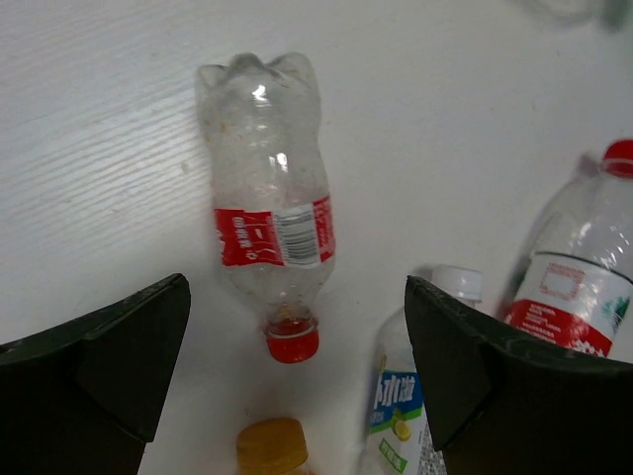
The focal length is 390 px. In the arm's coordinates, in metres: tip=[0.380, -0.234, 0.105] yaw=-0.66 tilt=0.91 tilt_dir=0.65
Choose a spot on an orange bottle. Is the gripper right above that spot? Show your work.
Orange bottle: pixel (271, 445)
Spot straight below the gripper: (270, 273)
Gap right in the picture ≈ 0.004 m
Gap up in the picture ≈ -0.096 m
Picture right, in the arm's axes = (cos(yaw), sin(yaw)) = (cos(-0.66), sin(-0.66)) = (0.790, -0.613)
Picture up, in the arm's axes = (-sin(yaw), cos(yaw)) = (0.613, 0.790)
Move = gap right × picture right + gap up × picture up = 0.004 × (0.790, -0.613) + (-0.096) × (0.613, 0.790) = (-0.056, -0.078) m
Target = tip + move = (0.380, -0.234) + (-0.056, -0.078) = (0.324, -0.312) m
Distance to move = √((-0.056)² + (-0.078)²) = 0.096 m
Lined up (within 0.02 m)? 0.096 ≥ 0.02, so no
